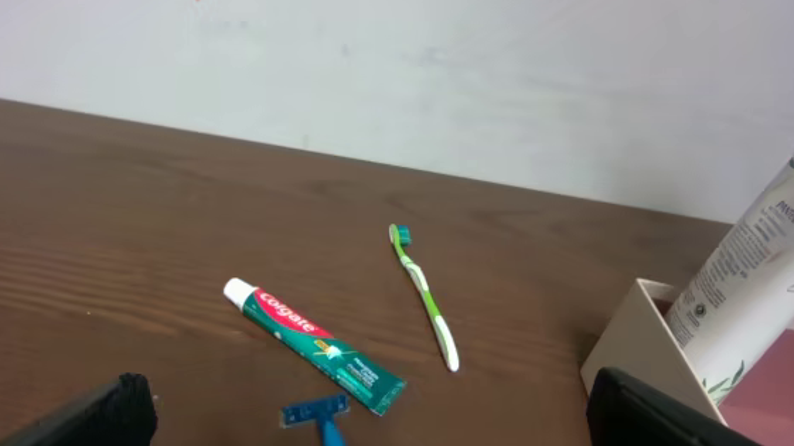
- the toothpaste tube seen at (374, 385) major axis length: 146 mm
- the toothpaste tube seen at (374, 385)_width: 23 mm
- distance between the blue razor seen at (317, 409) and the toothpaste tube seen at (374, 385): 38 mm
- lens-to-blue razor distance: 281 mm
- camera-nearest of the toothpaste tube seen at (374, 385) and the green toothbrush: the toothpaste tube
